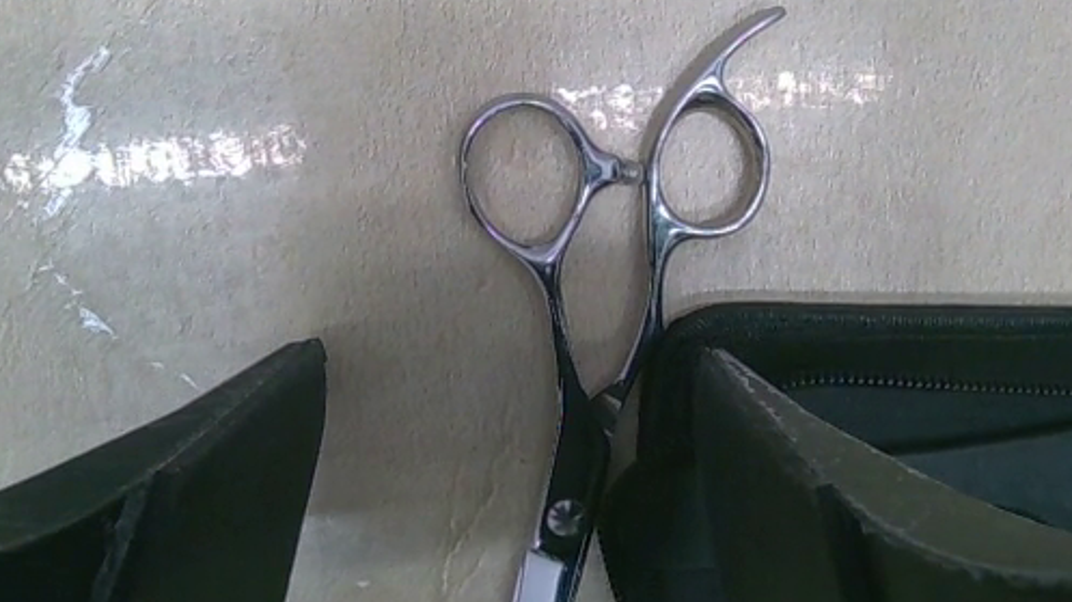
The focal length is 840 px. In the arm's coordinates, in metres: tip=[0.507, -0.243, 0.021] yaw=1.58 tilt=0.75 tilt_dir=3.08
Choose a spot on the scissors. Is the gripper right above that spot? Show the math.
Scissors: pixel (555, 555)
Where the gripper would land: (505, 359)
Gap right in the image: about 0.009 m
Gap up in the image: about -0.037 m
Image right, in the arm's axes = (cos(yaw), sin(yaw)) = (cos(1.58), sin(1.58)) = (-0.009, 1.000)
Image up, in the arm's axes = (-sin(yaw), cos(yaw)) = (-1.000, -0.009)
Move = gap right * image right + gap up * image up = 0.009 * (-0.009, 1.000) + (-0.037) * (-1.000, -0.009) = (0.037, 0.009) m
Target = tip + move = (0.507, -0.243) + (0.037, 0.009) = (0.544, -0.234) m
Length of the move = sqrt(0.037^2 + 0.009^2) = 0.038 m
Lined up (within 0.02 m)? 0.038 >= 0.02, so no
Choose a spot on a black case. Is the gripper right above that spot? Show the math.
Black case: pixel (939, 523)
Where the gripper would land: (505, 359)
Gap right in the image: about 0.038 m
Gap up in the image: about 0.005 m (measured parallel to the ground, though from here the point appears below the landing spot)
Image right, in the arm's axes = (cos(yaw), sin(yaw)) = (cos(1.58), sin(1.58)) = (-0.009, 1.000)
Image up, in the arm's axes = (-sin(yaw), cos(yaw)) = (-1.000, -0.009)
Move = gap right * image right + gap up * image up = 0.038 * (-0.009, 1.000) + 0.005 * (-1.000, -0.009) = (-0.005, 0.038) m
Target = tip + move = (0.507, -0.243) + (-0.005, 0.038) = (0.502, -0.205) m
Length of the move = sqrt((-0.005)^2 + 0.038^2) = 0.038 m
Lined up (within 0.02 m)? 0.038 >= 0.02, so no
